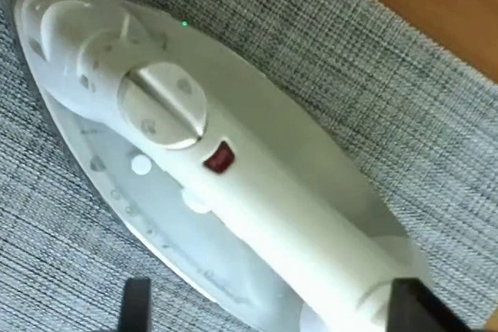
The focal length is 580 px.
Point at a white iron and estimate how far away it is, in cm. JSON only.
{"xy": [224, 177], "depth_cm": 20.6}
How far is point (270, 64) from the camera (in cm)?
32.1
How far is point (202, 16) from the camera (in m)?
0.312
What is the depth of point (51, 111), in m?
0.284
